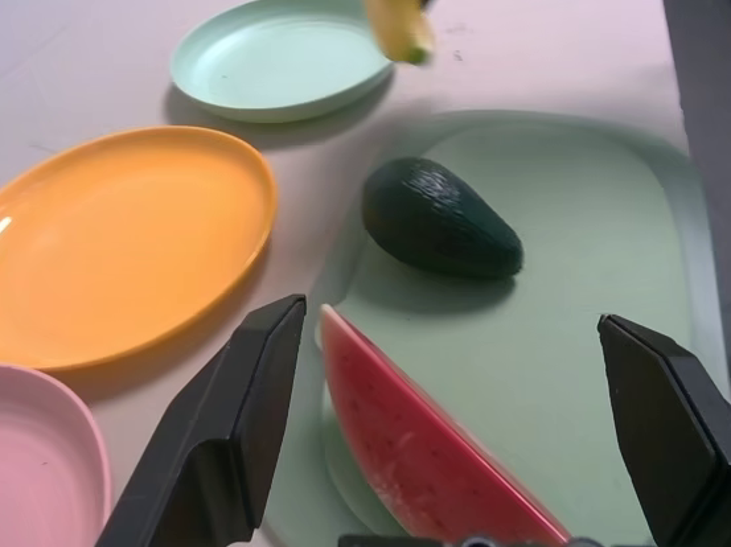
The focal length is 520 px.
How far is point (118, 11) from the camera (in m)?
0.572
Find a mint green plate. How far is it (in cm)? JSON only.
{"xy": [291, 56], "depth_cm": 47.2}
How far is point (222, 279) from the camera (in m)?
0.316
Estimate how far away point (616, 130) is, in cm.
37.7
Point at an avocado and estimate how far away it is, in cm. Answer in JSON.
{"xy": [426, 217], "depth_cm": 27.6}
